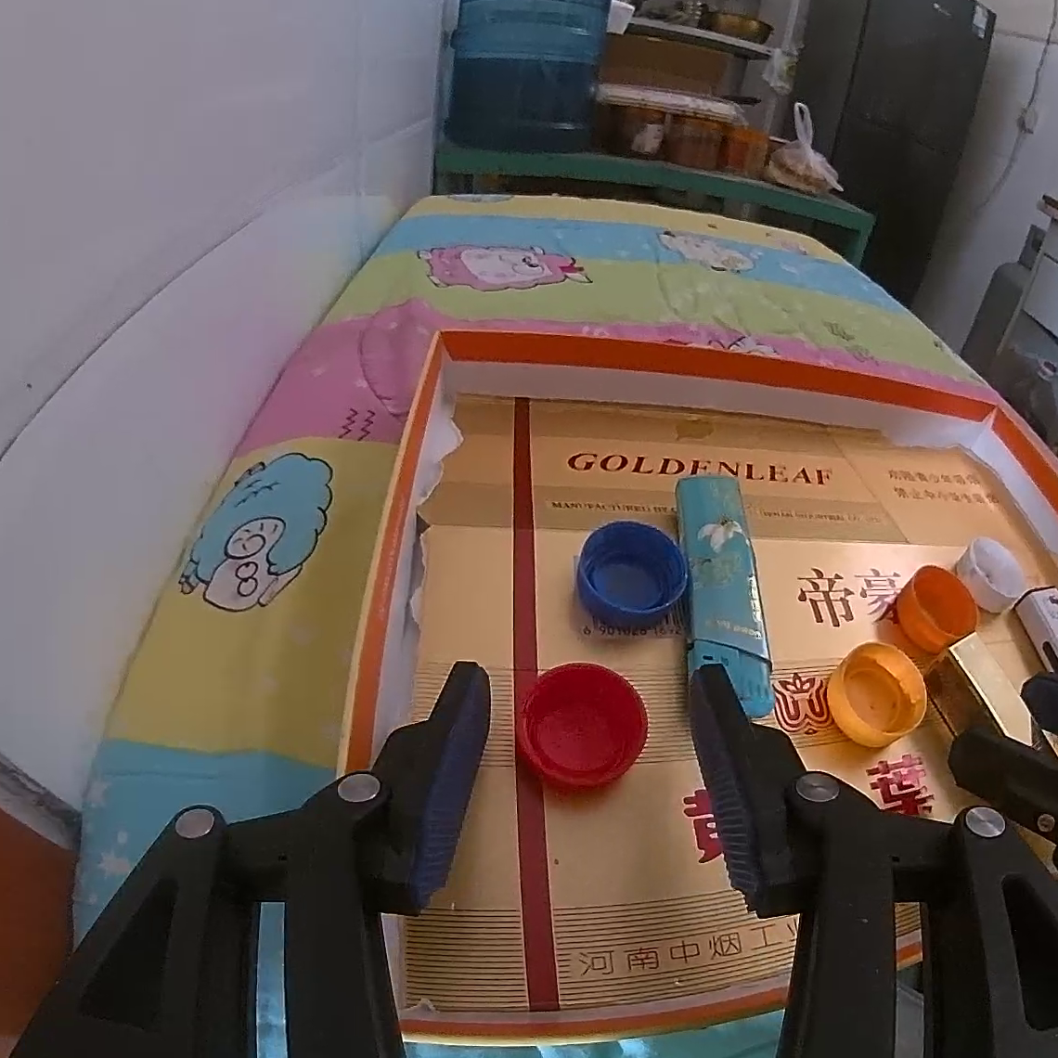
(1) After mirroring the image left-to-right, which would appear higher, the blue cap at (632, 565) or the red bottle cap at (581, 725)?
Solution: the blue cap
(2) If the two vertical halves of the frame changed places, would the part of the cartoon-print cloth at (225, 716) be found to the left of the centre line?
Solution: no
